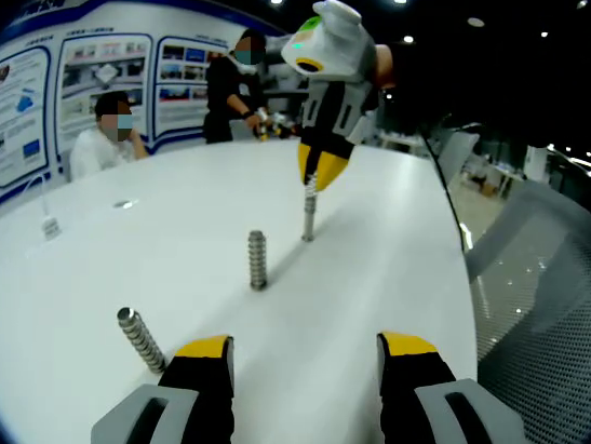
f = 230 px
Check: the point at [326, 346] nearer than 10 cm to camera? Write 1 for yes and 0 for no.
0
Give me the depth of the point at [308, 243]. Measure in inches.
Around 11.4 in
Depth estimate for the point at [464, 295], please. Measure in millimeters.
Around 197 mm
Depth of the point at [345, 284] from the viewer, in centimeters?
Around 22.0 cm
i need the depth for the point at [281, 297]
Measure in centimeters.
Around 20.0 cm
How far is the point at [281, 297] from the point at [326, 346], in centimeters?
Around 6.4 cm
